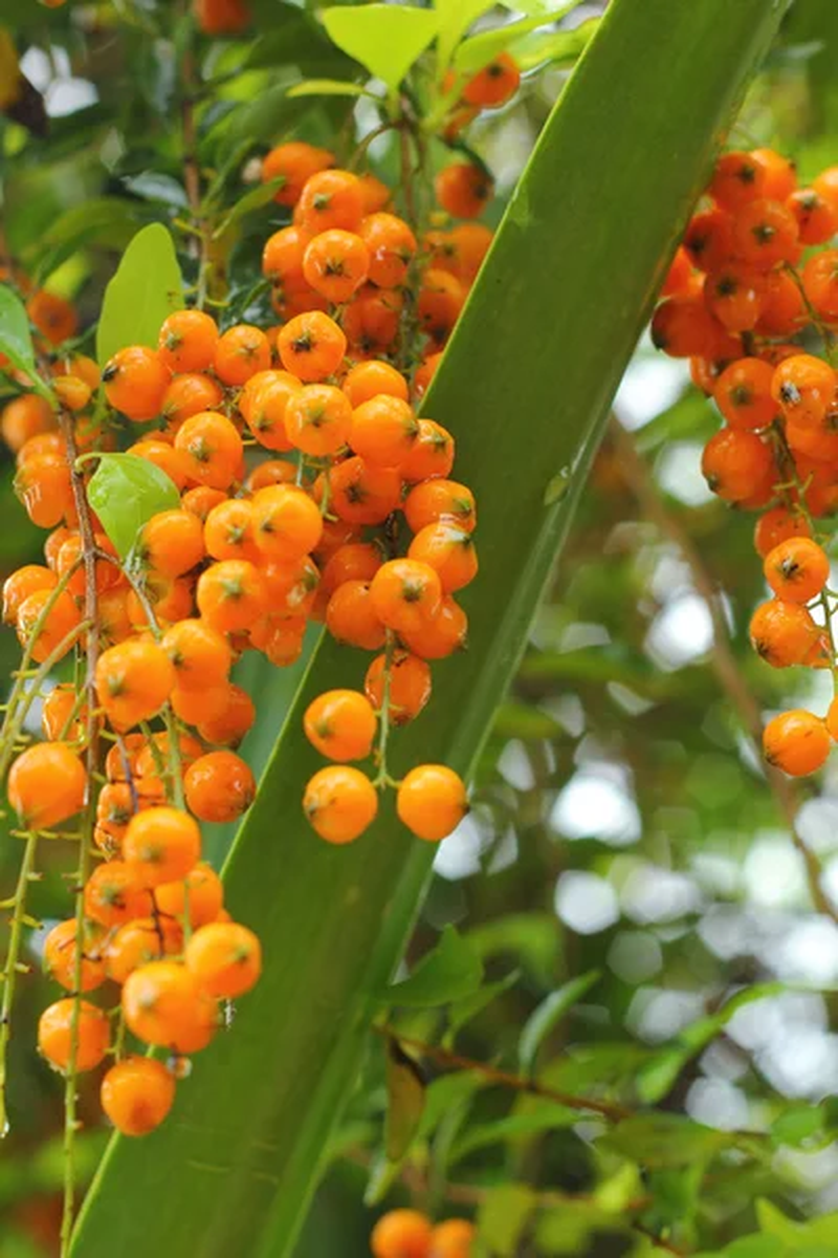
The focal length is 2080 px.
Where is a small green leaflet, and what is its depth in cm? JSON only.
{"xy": [141, 294], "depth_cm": 28.0}
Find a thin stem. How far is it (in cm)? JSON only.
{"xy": [505, 1076], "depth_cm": 33.9}
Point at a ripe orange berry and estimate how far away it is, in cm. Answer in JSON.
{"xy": [168, 1007], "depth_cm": 21.8}
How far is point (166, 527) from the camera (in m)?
0.243
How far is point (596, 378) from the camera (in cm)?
28.0
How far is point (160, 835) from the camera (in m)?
0.221
